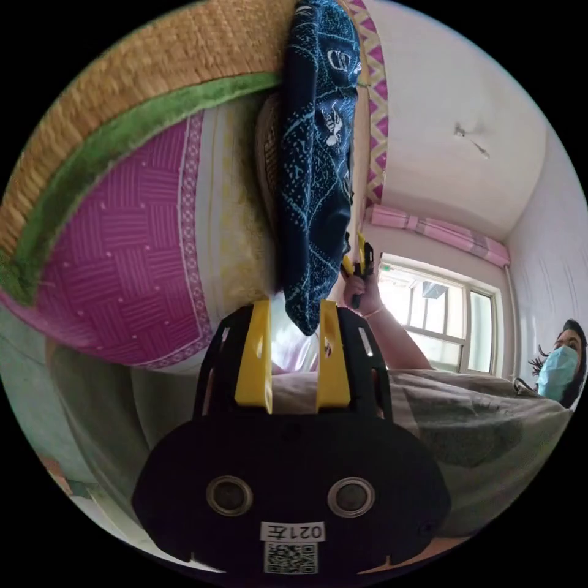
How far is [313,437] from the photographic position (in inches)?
1.76

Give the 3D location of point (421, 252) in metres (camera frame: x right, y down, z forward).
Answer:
(1.396, -0.512, 1.582)

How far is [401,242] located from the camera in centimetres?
166.9

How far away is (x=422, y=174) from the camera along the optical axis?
1.23m

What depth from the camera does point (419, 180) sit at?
130.3 cm

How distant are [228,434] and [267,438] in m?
0.01

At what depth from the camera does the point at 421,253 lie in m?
1.58

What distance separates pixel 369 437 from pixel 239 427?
4.3cm

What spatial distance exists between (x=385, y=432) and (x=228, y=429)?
0.176ft

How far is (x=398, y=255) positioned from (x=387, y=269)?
203mm

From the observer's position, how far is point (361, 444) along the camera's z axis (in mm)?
42

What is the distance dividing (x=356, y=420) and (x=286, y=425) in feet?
0.08

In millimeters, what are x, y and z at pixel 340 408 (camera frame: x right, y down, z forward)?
(18, 44, 60)

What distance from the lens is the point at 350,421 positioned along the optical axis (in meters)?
0.05

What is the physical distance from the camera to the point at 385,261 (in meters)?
1.72

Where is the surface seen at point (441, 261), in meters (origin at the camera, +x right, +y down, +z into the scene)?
(1.623, -0.420, 1.498)

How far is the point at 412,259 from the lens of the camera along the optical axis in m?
1.59
